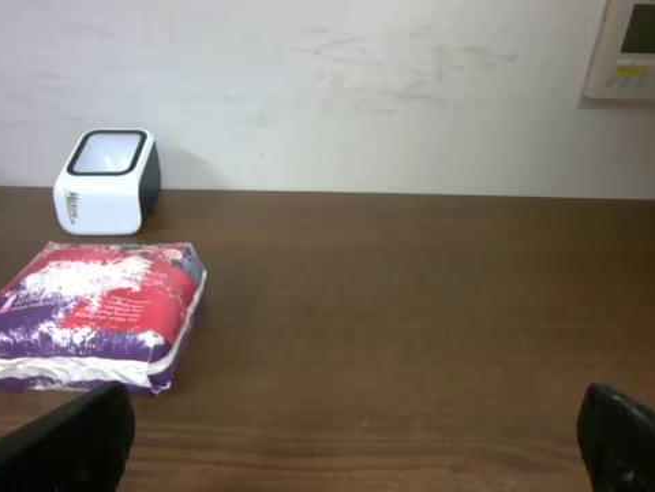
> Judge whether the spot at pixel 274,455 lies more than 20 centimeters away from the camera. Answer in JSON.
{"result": true}
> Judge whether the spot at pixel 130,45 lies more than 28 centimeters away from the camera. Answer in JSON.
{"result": true}
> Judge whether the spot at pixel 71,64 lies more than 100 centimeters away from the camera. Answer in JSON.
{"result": false}
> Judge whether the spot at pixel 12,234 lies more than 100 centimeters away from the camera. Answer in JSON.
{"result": false}
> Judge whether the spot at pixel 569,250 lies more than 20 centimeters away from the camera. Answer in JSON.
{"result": true}
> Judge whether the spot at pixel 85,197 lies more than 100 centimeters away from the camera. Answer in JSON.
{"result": false}
